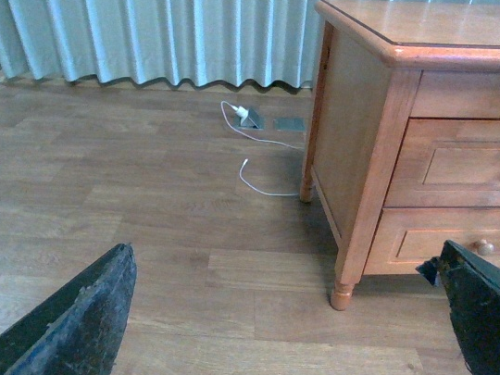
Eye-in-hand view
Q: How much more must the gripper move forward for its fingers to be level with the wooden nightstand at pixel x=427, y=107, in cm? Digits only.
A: 37.5
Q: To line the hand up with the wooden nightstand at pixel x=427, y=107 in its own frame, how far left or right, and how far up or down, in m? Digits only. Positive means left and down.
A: (-0.223, 0.082)
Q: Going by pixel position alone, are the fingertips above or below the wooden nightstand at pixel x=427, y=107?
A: below
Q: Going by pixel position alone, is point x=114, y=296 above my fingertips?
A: no
